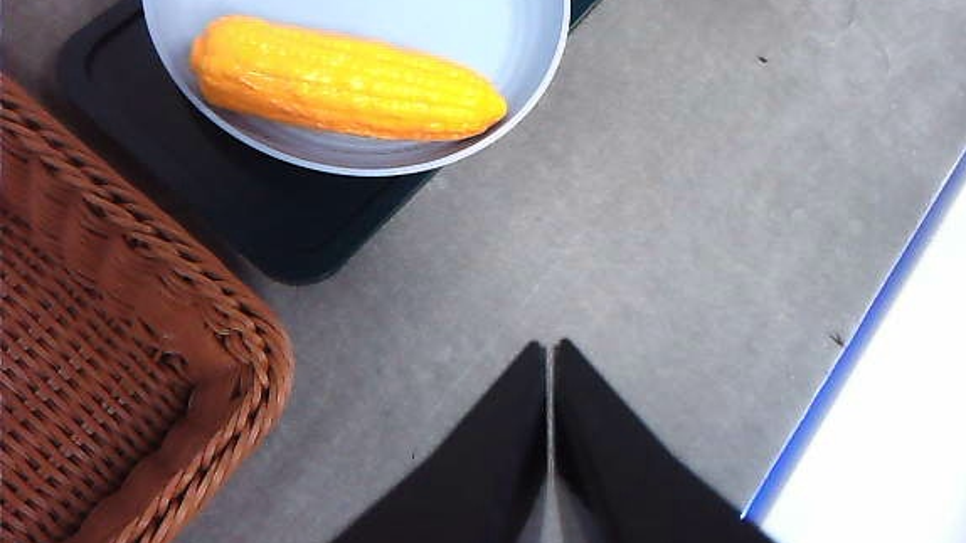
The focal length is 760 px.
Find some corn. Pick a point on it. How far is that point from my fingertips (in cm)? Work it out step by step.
Where the fingertips would meet: at (557, 361), depth ≈ 12.3 cm
Corn: at (315, 79), depth ≈ 33.6 cm
Forward = object depth - fingertip depth = 33.6 - 12.3 = 21.3 cm
Right of the fingertips ≈ -10.5 cm
Down from the fingertips ≈ -7.3 cm
Distance = sqrt(forward^2 + right^2 + down^2) = sqrt(21.3^2 + (-10.5)^2 + (-7.3)^2) = 24.8 cm
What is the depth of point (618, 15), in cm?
44.3
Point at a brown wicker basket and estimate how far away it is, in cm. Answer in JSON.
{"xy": [147, 365], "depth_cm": 32.4}
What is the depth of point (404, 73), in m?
0.35
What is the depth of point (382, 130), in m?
0.35
